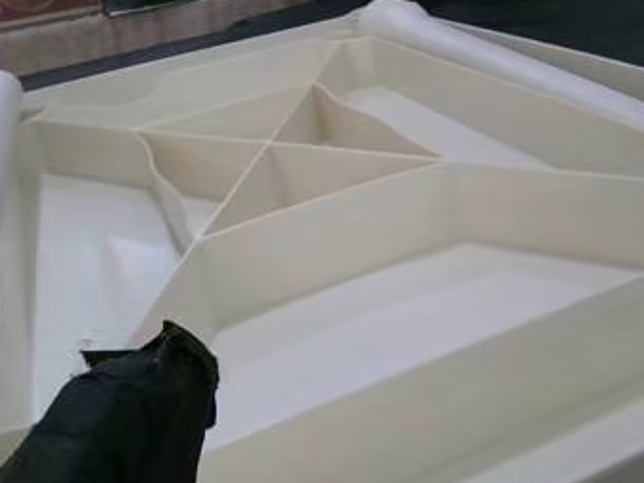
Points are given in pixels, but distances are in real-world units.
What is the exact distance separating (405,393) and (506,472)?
27 millimetres

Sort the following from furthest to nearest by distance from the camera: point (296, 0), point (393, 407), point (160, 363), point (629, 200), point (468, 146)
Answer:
1. point (296, 0)
2. point (468, 146)
3. point (629, 200)
4. point (393, 407)
5. point (160, 363)

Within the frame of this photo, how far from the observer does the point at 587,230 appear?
9.11 inches

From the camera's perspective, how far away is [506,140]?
346 mm

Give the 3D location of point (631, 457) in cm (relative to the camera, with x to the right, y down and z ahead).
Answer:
(5.3, 3.7, 12.7)

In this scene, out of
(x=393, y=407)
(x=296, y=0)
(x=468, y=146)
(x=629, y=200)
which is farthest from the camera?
(x=296, y=0)

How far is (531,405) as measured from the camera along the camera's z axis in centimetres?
16.8

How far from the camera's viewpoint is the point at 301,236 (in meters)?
0.25

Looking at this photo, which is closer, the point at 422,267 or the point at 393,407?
the point at 393,407

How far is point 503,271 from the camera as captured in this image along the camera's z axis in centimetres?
23.9

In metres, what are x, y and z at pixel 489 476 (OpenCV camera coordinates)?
(0.035, 0.049, 0.158)

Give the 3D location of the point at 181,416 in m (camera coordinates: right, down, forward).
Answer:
(-0.016, 0.020, 0.091)

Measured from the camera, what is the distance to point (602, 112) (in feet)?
0.96

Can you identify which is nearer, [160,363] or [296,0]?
[160,363]

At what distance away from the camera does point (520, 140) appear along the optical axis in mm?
337

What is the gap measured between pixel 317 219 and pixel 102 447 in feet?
0.58

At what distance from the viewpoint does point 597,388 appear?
0.17m

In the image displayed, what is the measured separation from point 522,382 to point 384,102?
28.7 centimetres

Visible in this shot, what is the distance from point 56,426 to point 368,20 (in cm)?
45.2

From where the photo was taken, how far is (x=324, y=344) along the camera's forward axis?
0.742 ft

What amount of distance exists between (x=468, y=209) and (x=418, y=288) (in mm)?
34

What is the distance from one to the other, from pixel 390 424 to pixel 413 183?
0.11 m
